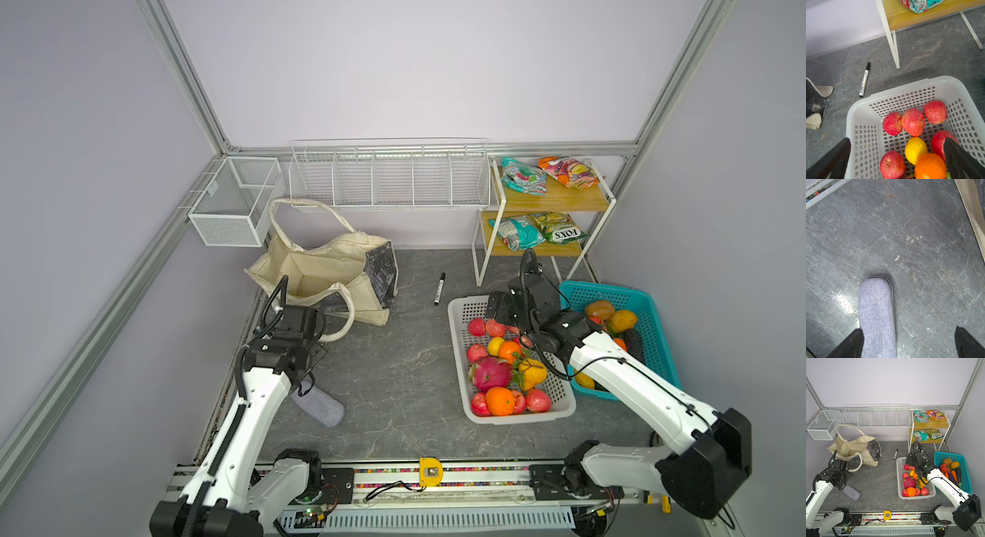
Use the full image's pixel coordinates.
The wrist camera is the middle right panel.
I need the approach-axis distance from the fingertips to the grey case located at column 877, row 321. Use a full sentence. Counting only the direction the gripper points, the grey case located at column 877, row 321 is ahead of the jaw tips by 8.3 centimetres.
Would the gripper have to move left or right to meet the grey case located at column 877, row 321? Use a full sentence. To center on the grey case located at column 877, row 321, the arm must translate left.
